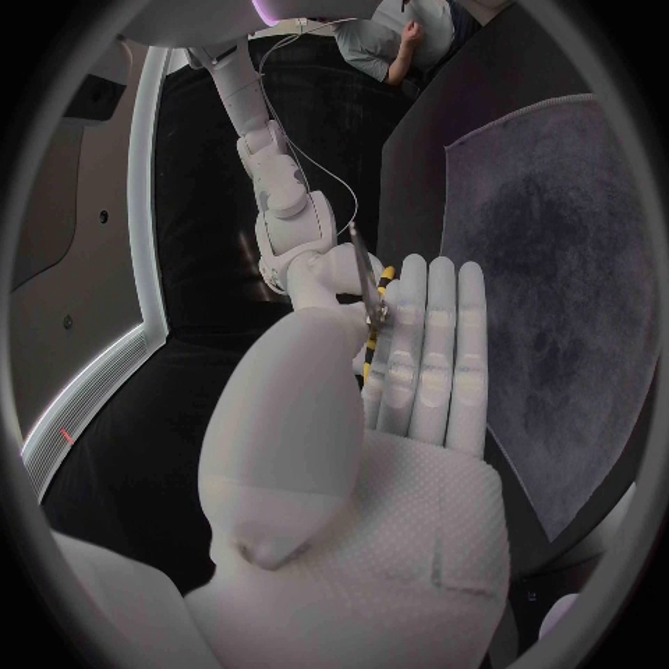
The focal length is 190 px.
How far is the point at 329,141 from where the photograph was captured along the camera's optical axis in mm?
856

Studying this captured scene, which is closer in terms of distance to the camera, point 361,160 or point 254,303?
point 361,160

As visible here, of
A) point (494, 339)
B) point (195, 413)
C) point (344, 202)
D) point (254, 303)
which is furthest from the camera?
point (254, 303)

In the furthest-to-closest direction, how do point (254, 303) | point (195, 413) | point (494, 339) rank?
1. point (254, 303)
2. point (195, 413)
3. point (494, 339)

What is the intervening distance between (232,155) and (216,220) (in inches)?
14.53

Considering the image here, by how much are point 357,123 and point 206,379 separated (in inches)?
57.97

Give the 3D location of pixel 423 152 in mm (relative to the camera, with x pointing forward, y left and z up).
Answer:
(312, -187, 318)

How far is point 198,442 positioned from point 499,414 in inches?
39.06

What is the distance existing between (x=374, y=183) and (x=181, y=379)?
1.50m

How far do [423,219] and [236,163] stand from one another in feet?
3.93

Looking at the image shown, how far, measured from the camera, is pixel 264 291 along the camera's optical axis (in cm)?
127.7

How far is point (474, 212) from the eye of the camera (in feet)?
0.65

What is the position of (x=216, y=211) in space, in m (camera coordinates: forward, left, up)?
(1.025, 0.815, 0.678)

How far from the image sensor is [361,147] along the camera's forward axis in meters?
0.85

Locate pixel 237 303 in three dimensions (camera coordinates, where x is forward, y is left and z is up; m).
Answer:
(1.308, 0.751, 0.199)

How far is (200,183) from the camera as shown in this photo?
0.93 meters

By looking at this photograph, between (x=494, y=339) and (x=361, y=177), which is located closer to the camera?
(x=494, y=339)

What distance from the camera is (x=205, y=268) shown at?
46.45 inches

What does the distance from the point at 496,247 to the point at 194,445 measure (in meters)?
1.06

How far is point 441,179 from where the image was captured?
0.26 metres

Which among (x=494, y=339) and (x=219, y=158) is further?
(x=219, y=158)

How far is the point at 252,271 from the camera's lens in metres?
1.22

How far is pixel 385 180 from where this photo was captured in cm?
57.8
